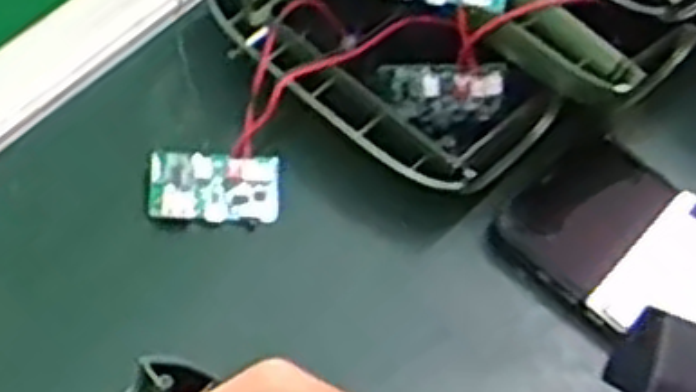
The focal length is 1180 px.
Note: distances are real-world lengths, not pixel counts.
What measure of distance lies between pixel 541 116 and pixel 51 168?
0.706 ft

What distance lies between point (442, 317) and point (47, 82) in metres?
0.212

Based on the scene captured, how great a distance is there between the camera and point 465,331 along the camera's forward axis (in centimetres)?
49.1

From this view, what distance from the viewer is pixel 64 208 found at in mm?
498

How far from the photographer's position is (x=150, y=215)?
0.504 meters

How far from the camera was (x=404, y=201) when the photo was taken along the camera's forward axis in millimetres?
521

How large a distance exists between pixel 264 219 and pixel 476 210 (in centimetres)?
9.3

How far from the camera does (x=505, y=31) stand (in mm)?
501

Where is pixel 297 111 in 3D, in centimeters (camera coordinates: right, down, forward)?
(-2.3, -3.7, 52.0)

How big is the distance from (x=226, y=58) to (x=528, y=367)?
0.195 m

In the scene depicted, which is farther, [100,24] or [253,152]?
[100,24]

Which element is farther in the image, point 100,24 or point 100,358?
point 100,24

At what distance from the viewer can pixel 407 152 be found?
50.5 cm

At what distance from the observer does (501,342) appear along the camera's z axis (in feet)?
1.607

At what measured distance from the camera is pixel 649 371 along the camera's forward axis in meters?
0.359

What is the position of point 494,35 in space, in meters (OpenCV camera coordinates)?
(0.062, -0.068, 0.507)

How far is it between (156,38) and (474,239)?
169 mm

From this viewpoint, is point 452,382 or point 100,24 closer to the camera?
point 452,382

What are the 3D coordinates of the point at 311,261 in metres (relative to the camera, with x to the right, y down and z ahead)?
(-0.016, 0.028, 0.504)

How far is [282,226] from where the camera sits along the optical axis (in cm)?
50.8

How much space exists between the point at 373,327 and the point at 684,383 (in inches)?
6.39
